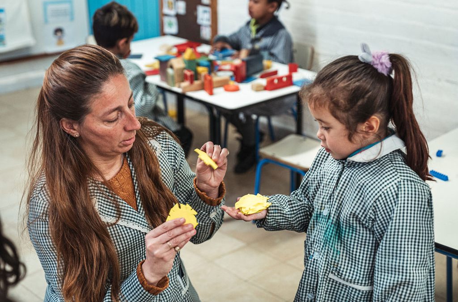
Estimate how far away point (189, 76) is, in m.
3.662
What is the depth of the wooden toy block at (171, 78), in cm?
370.9
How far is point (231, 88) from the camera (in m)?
3.627
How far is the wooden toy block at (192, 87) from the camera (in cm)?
362.9
